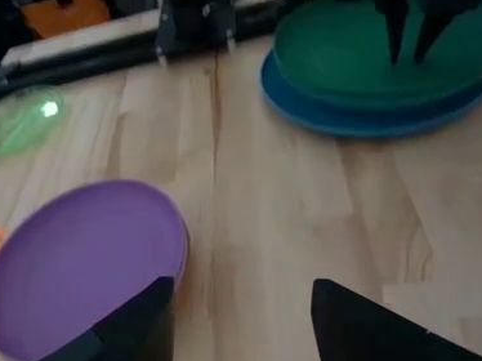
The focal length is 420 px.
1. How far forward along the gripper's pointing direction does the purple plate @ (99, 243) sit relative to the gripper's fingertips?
Roughly 28.8 centimeters.
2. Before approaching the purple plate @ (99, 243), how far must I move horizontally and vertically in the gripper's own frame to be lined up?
The gripper should go 12.3 centimeters to the left and 9.8 centimeters down.
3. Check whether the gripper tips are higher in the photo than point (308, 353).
Yes.
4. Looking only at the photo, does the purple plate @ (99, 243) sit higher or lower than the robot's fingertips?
The purple plate @ (99, 243) is higher in the photo.
